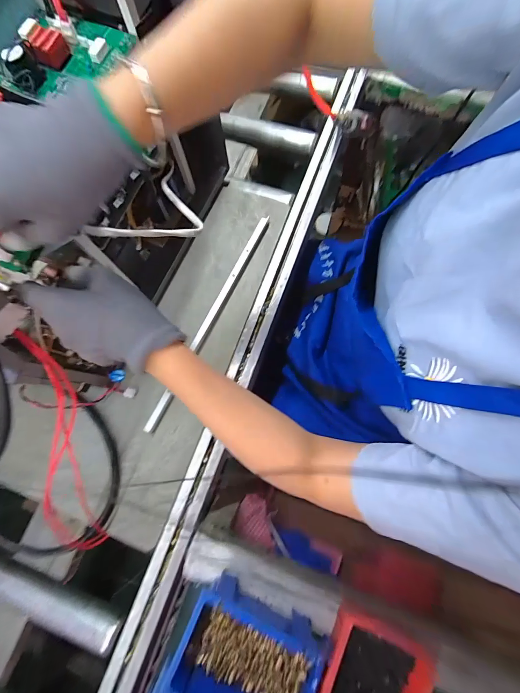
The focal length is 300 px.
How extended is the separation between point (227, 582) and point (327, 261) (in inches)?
21.19

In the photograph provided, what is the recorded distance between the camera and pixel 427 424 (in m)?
0.232

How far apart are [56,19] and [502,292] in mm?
483

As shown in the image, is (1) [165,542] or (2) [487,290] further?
(1) [165,542]

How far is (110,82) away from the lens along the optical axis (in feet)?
0.659

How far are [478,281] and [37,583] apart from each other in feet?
2.207

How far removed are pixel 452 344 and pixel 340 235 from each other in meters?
0.902

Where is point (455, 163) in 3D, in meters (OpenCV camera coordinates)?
(0.150, -0.140, 0.232)

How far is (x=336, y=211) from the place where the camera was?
0.941m

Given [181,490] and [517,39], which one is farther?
[181,490]

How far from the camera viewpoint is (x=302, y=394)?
1.874 ft

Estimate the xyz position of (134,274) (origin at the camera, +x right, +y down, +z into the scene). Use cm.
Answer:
(-22.0, -12.6, 52.7)

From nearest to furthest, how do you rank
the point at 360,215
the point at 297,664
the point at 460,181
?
1. the point at 460,181
2. the point at 297,664
3. the point at 360,215

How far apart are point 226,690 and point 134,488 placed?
251 millimetres

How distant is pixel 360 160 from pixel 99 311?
2.649 feet

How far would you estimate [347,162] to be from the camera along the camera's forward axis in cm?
79.1

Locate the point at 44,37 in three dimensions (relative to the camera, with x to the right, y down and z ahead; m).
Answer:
(-0.215, -0.308, 0.301)

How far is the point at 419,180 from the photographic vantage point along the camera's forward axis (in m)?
0.264

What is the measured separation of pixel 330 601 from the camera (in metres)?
0.379

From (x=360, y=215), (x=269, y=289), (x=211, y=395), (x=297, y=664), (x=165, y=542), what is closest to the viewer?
(x=211, y=395)

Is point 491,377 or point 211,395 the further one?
point 211,395

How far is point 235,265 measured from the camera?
52.0 centimetres

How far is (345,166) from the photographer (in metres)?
0.797
